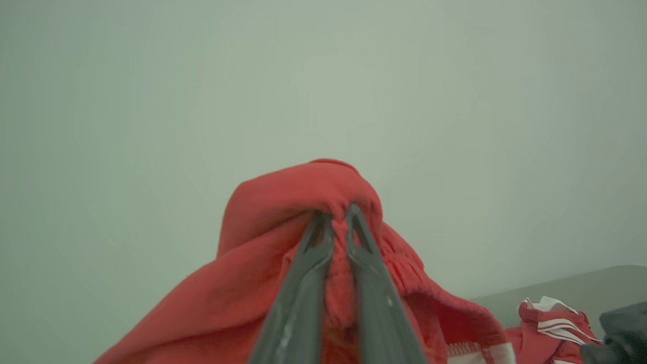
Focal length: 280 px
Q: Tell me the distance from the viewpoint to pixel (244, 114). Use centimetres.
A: 57.6cm
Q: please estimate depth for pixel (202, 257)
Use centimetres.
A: 56.0cm
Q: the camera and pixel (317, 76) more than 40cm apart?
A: yes
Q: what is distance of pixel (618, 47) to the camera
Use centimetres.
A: 88.9cm
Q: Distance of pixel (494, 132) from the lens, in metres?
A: 0.766m
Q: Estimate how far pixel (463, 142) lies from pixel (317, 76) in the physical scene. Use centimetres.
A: 42.7cm
